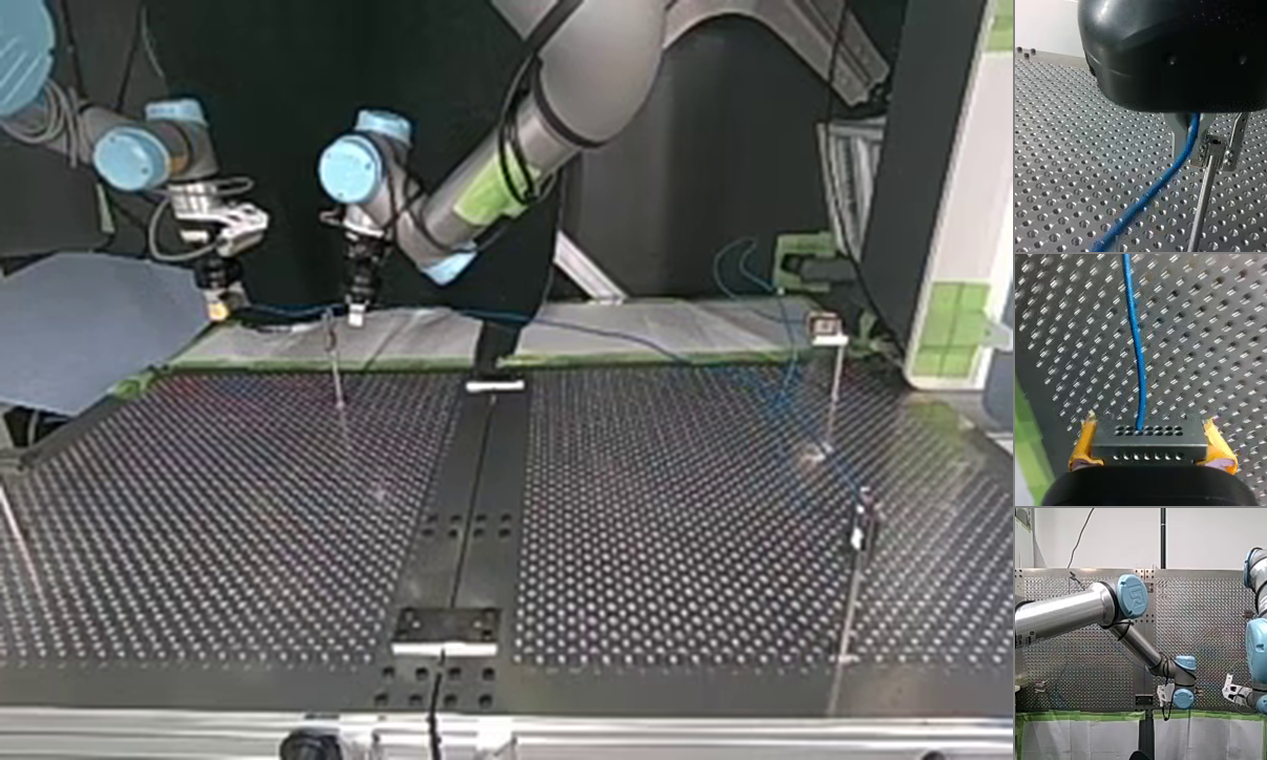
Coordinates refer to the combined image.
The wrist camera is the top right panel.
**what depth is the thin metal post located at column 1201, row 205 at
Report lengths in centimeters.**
23.5

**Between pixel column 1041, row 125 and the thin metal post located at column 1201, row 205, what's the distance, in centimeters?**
28.2

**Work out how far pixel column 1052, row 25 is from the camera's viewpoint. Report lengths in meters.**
0.761

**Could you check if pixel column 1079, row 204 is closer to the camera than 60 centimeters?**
Yes

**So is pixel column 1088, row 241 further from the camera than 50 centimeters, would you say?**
No

